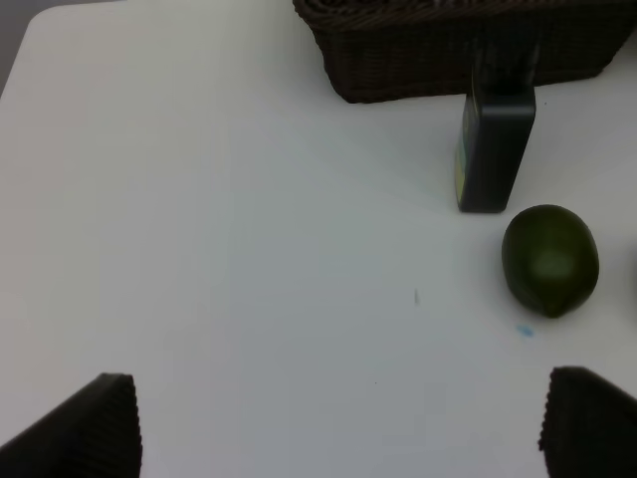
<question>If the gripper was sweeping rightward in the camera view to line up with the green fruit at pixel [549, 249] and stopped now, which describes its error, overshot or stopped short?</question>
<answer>stopped short</answer>
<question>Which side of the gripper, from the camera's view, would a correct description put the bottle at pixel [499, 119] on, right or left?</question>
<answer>right</answer>
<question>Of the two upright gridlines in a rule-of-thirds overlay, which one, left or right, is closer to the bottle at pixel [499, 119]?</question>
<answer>right</answer>
